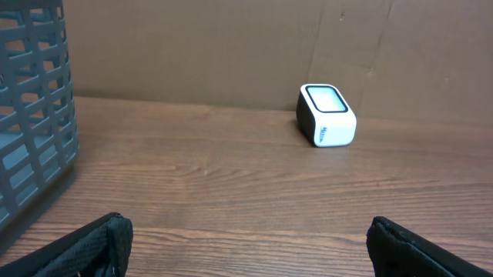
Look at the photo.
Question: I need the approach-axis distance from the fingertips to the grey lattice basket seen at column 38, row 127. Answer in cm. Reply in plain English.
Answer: About 16.1 cm.

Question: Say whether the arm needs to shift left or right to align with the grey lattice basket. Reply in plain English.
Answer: Left for the grey lattice basket.

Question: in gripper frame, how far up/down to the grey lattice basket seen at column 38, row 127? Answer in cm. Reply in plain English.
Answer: You'd move 2.8 cm down.

